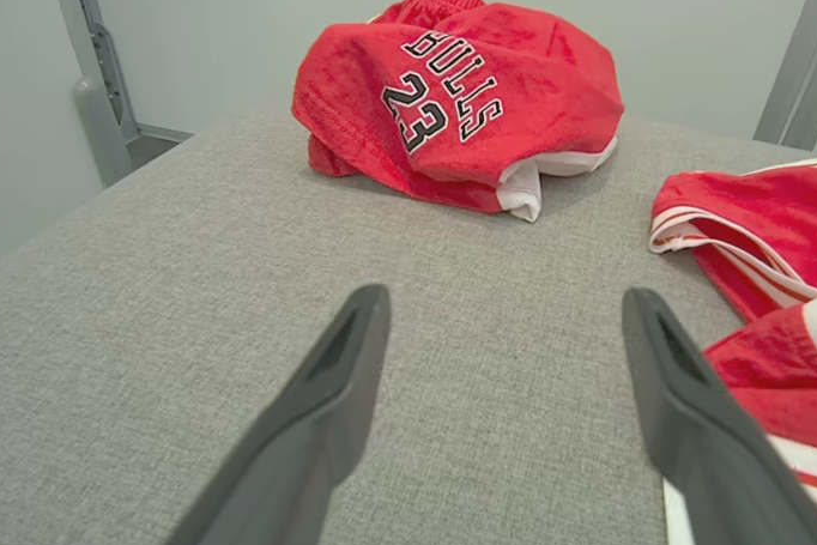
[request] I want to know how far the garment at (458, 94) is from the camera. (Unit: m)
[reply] 0.297
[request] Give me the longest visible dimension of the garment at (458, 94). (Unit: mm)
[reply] 170
